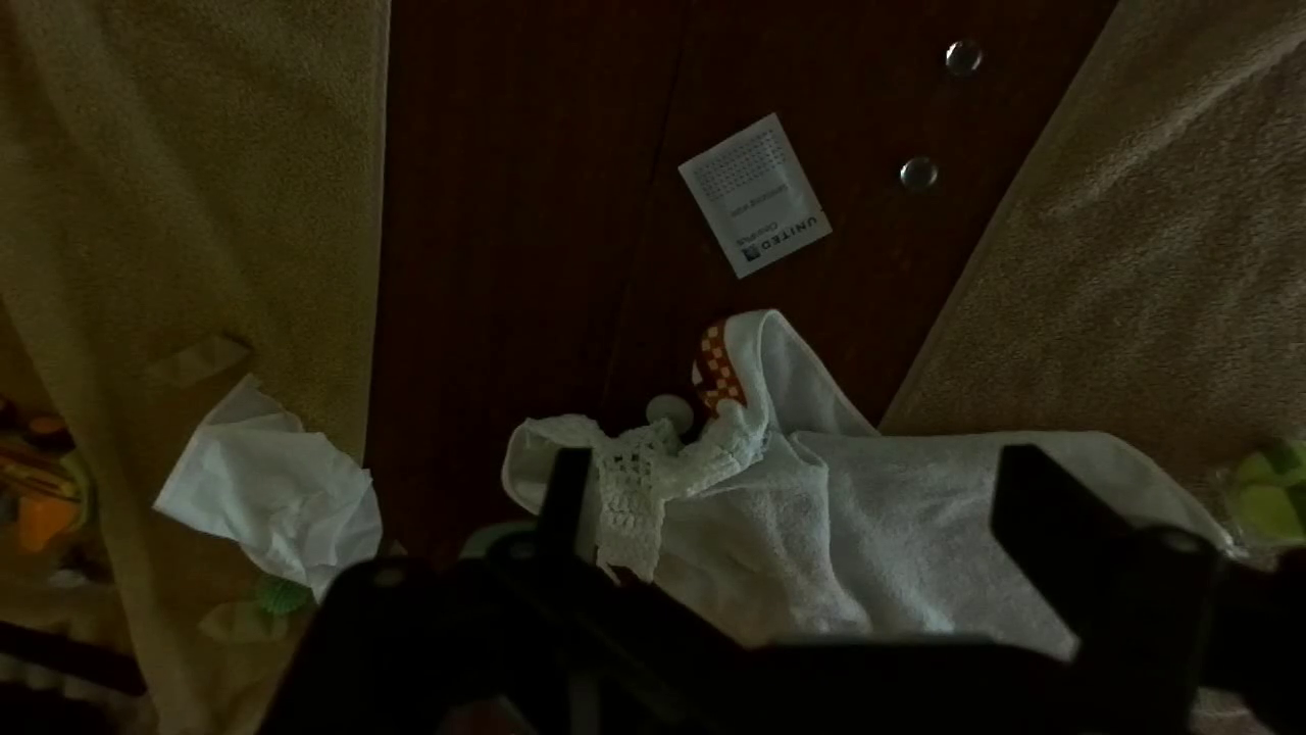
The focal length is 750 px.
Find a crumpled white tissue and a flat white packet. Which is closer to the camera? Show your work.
Crumpled white tissue: at (277, 489), depth ≈ 52.6 cm
Flat white packet: at (754, 195), depth ≈ 45.0 cm
Compare the depths: 45.0 < 52.6
Closer to the camera: flat white packet
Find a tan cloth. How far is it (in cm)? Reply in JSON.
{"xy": [1154, 254], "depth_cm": 44.5}
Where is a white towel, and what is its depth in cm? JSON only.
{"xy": [889, 527], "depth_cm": 53.0}
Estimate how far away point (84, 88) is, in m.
0.443
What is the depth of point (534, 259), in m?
0.479
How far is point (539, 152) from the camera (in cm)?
44.8
